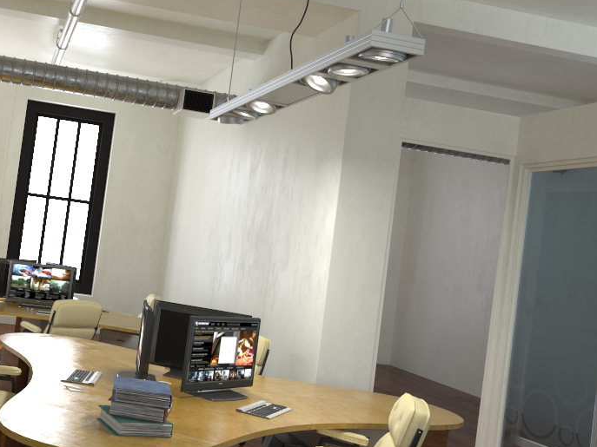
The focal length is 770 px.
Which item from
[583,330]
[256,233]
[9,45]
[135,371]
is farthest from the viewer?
[9,45]

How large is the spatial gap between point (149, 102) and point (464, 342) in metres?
6.85

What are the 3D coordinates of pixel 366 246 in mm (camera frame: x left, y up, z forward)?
(-607, -217, 7476)

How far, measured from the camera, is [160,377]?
5.76 meters

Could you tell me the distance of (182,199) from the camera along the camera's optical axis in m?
12.9

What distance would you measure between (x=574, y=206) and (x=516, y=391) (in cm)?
179

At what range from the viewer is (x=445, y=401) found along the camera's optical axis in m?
11.9

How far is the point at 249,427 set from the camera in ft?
15.0

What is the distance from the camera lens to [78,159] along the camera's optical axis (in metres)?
20.9

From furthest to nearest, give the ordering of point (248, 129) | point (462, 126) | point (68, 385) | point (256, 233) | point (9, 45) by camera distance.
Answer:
1. point (9, 45)
2. point (248, 129)
3. point (256, 233)
4. point (462, 126)
5. point (68, 385)

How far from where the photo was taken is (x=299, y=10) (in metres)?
7.56

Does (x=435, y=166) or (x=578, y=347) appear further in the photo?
(x=435, y=166)

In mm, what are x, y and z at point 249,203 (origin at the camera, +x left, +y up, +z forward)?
(603, 248, 9634)

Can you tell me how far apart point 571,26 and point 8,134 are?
8.56m

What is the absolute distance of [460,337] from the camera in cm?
1354

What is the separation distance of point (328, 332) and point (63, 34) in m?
4.57

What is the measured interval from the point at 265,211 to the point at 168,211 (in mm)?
5035

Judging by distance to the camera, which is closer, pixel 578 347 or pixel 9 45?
pixel 578 347

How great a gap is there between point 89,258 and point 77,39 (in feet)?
14.5

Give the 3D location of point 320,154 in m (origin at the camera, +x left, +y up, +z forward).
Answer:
(-0.20, 0.69, 7.86)

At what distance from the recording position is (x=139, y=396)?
3.96 meters

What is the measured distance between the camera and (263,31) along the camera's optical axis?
9.40m
